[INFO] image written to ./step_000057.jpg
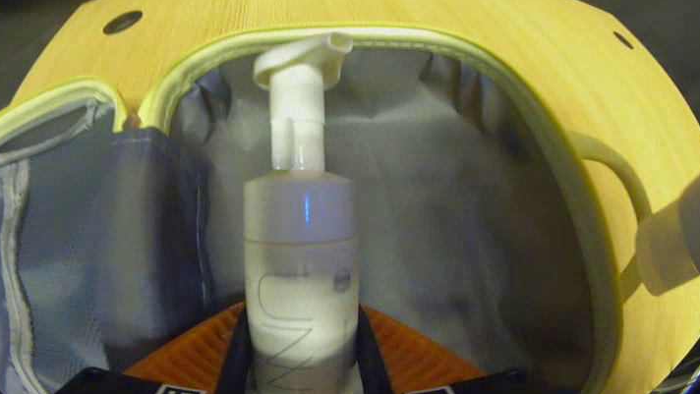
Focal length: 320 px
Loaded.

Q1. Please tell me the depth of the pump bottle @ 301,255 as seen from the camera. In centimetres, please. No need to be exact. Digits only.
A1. 11

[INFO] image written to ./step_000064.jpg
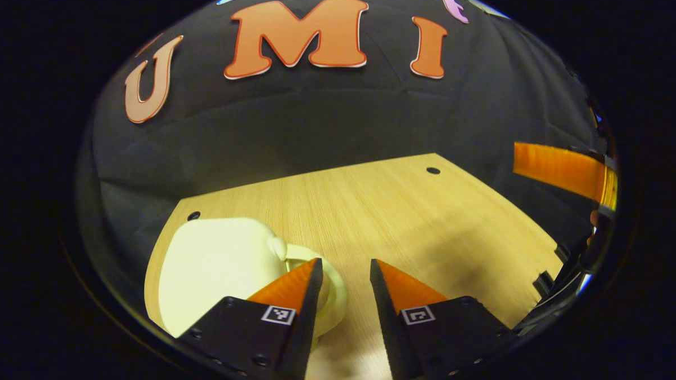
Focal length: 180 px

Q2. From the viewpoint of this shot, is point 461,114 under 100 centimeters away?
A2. Yes.

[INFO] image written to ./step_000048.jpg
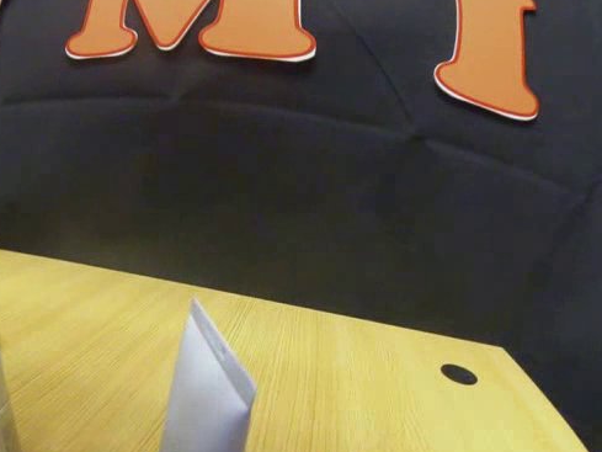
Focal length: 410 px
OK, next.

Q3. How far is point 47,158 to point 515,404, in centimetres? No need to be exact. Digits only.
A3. 77

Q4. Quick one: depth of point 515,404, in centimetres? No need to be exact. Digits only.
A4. 39

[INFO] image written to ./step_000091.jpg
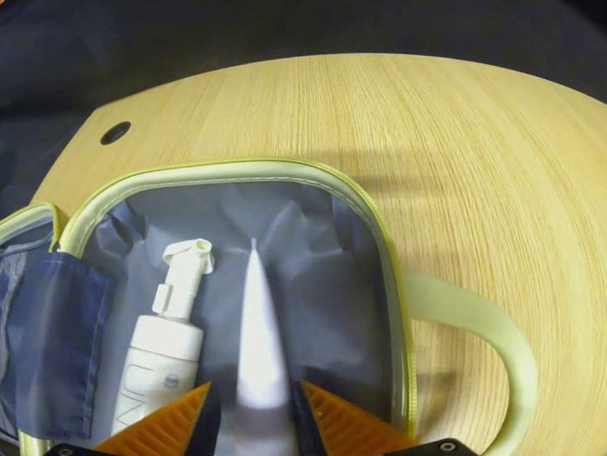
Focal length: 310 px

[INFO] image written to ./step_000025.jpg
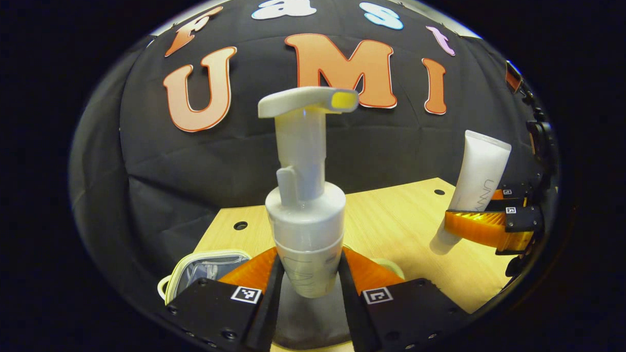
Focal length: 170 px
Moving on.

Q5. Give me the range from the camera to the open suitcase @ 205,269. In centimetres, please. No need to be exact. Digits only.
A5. 28

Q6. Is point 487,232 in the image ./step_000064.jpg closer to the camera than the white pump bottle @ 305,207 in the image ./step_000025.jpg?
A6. No.

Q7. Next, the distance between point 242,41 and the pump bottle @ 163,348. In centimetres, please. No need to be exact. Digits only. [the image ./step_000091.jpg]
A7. 42

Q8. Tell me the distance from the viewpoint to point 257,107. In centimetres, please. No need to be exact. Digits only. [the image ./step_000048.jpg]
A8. 50

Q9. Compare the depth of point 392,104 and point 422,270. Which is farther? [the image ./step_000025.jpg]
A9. point 392,104

